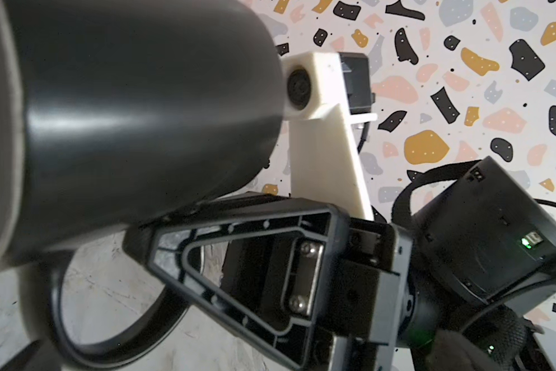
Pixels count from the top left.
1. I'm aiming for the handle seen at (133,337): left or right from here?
Left
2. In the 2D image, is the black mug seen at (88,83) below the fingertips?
No
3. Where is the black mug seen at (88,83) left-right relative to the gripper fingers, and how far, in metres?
Left by 0.031 meters
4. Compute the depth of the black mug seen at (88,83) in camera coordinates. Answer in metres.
0.073 meters
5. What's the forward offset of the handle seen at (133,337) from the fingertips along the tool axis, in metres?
0.024 meters
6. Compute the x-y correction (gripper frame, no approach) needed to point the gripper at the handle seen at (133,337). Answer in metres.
Left by 0.039 meters, down by 0.025 meters
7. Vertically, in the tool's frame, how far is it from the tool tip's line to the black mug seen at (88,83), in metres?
Up by 0.065 meters
